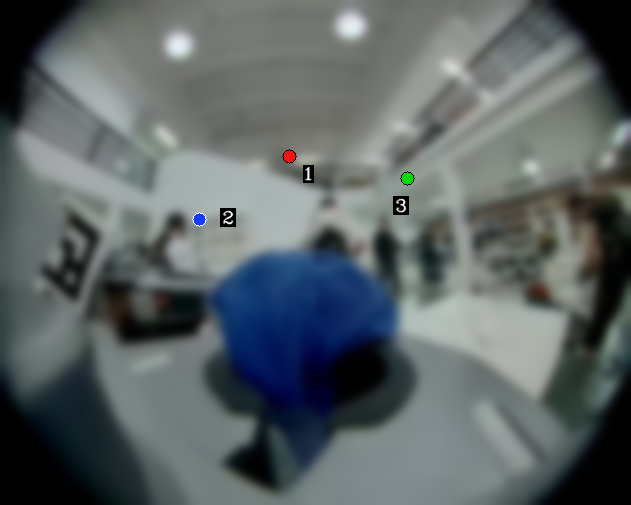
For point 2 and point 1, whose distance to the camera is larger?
Point 1

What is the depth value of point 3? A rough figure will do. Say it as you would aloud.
Two hundred eighty-five centimetres

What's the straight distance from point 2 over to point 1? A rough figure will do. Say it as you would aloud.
Five hundred sixty-two centimetres

